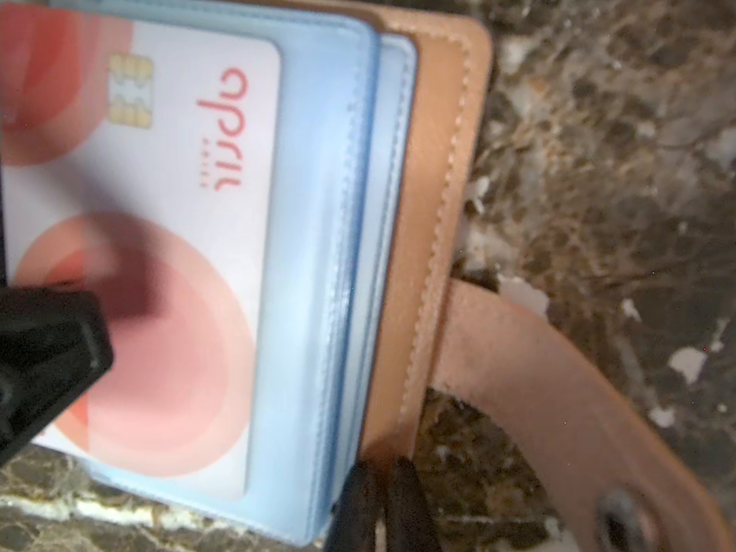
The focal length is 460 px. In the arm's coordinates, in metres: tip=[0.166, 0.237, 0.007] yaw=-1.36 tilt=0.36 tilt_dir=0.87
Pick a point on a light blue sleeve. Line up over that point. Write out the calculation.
Light blue sleeve: pixel (330, 224)
Where the gripper would land: (378, 481)
Offset right in the picture ≈ -0.005 m
Offset up in the picture ≈ 0.053 m
Picture right, in the arm's axes = (cos(yaw), sin(yaw)) = (cos(-1.36), sin(-1.36)) = (0.209, -0.978)
Picture up, in the arm's axes = (-sin(yaw), cos(yaw)) = (0.978, 0.209)
Move = offset right × picture right + offset up × picture up = -0.005 × (0.209, -0.978) + 0.053 × (0.978, 0.209) = (0.051, 0.016) m
Target = tip + move = (0.166, 0.237) + (0.051, 0.016) = (0.217, 0.253) m
Distance to move = √(0.051² + 0.016²) = 0.053 m
Already lined up (within 0.02 m)? 0.053 ≥ 0.02, so no
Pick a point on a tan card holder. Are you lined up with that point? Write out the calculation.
Tan card holder: pixel (435, 224)
Where the gripper would land: (378, 481)
Offset right in the picture ≈ 0.011 m
Offset up in the picture ≈ 0.052 m
Picture right, in the arm's axes = (cos(yaw), sin(yaw)) = (cos(-1.36), sin(-1.36)) = (0.209, -0.978)
Picture up, in the arm's axes = (-sin(yaw), cos(yaw)) = (0.978, 0.209)
Move = offset right × picture right + offset up × picture up = 0.011 × (0.209, -0.978) + 0.052 × (0.978, 0.209) = (0.053, 0.000) m
Target = tip + move = (0.166, 0.237) + (0.053, 0.000) = (0.219, 0.237) m
Distance to move = √(0.053² + 0.000²) = 0.053 m
Lined up (within 0.02 m)? 0.053 ≥ 0.02, so no
